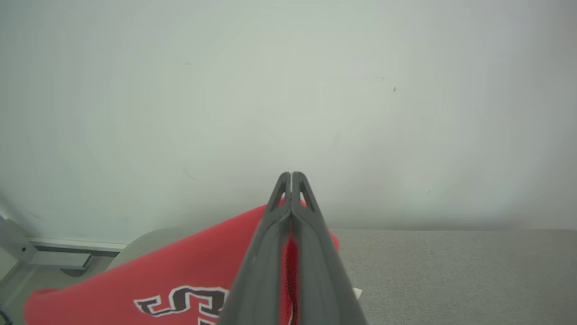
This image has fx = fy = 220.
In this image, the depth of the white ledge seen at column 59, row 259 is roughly 0.558 m.
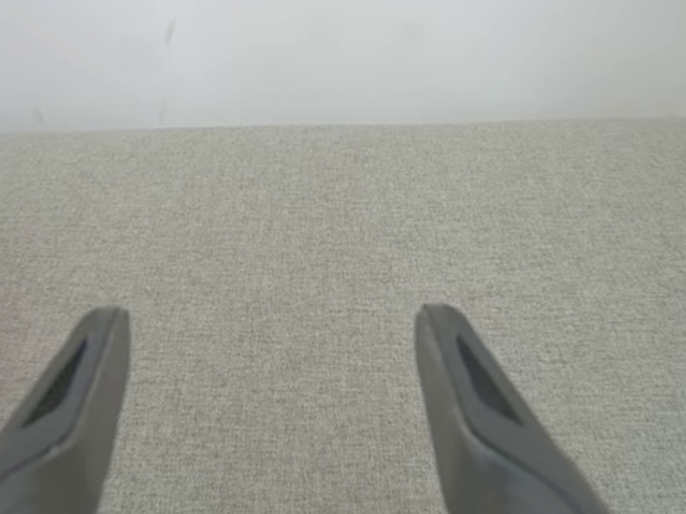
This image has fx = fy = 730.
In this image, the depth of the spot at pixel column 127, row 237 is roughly 0.316 m.
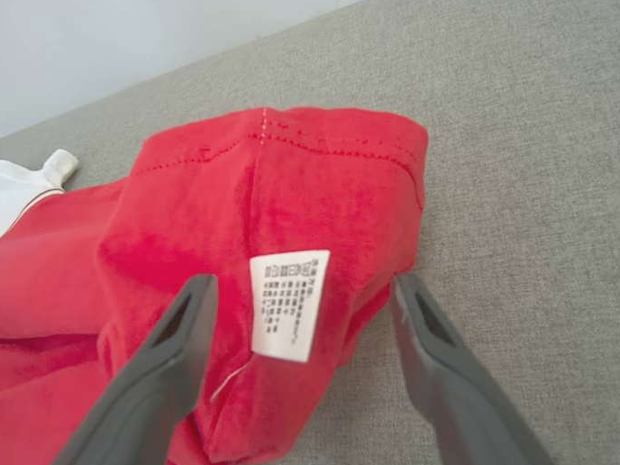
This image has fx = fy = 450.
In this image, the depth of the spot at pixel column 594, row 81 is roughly 0.193 m.
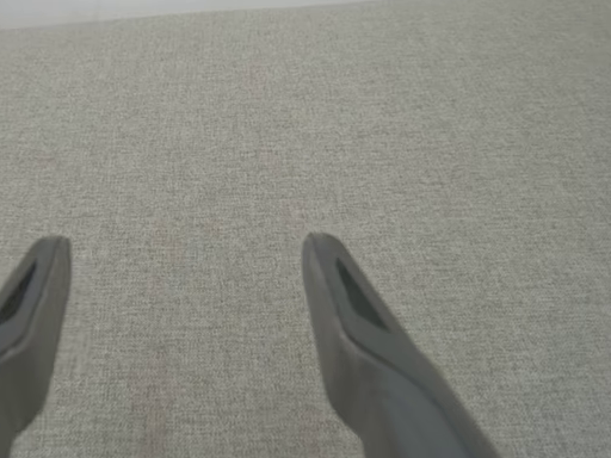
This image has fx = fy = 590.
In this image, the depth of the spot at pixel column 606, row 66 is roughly 0.337 m.
